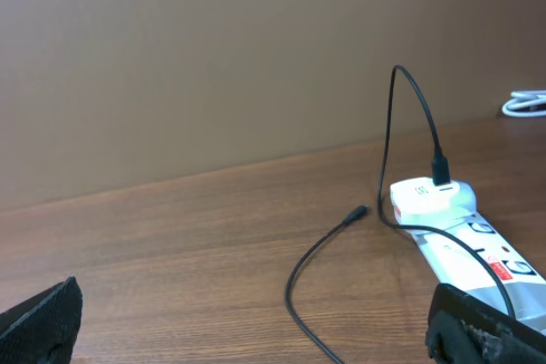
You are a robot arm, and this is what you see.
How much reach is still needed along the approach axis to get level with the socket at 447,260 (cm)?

17.5 cm

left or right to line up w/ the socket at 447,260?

Right

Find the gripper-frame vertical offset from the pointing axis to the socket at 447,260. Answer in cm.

Down: 12.7 cm

